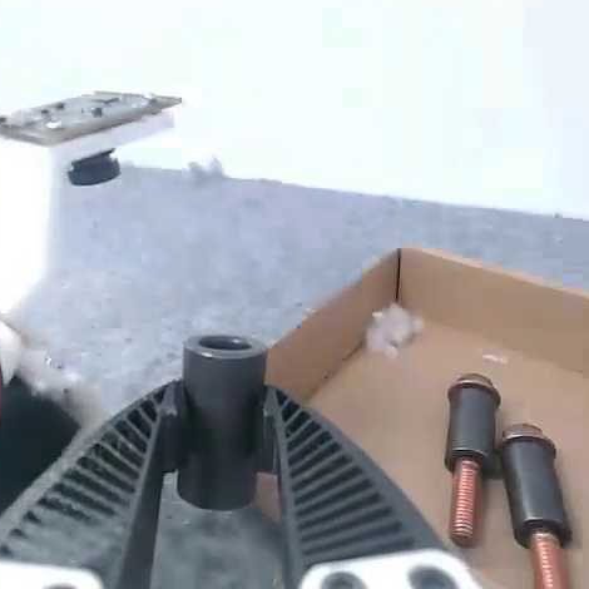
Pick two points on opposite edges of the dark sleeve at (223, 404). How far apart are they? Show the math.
Real size ≈ 3.8 cm
Edges: (223, 335), (223, 509)
Apparent size = 509 − 335 = 174 px
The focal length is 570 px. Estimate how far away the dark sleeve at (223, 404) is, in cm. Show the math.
Depth = focal length × real size ÷ apparent size = 570 × 3.8 ÷ 174 = 12.4 cm
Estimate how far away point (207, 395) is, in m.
0.118
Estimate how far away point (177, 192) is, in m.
0.488
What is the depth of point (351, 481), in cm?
9.2
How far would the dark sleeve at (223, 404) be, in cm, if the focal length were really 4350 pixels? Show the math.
Depth = focal length × real size ÷ apparent size = 4350 × 3.8 ÷ 174 = 95.0 cm
